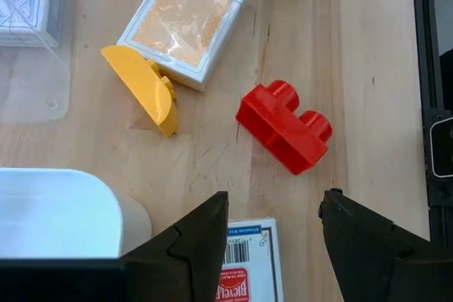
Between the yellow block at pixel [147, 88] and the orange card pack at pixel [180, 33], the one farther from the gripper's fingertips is the orange card pack.
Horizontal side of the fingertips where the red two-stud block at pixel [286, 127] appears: right
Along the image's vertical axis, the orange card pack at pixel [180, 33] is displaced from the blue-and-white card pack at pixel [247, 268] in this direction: up.
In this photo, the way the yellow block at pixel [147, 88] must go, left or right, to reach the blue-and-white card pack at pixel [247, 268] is right.
